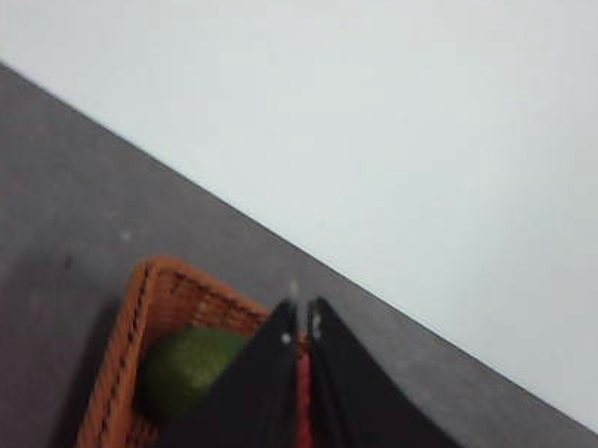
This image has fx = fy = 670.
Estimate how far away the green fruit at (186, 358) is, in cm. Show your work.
True span ≈ 5.9 cm
Endpoints: (141, 412), (214, 327)
Span in pixels = √((214 − 141)² + (412 − 327)²) = 112 px
Depth = focal length × true span ÷ span in pixels = 670 × 5.9 ÷ 112 = 35.3 cm
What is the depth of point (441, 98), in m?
0.764
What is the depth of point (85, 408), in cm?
37.1
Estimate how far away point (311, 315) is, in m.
0.122
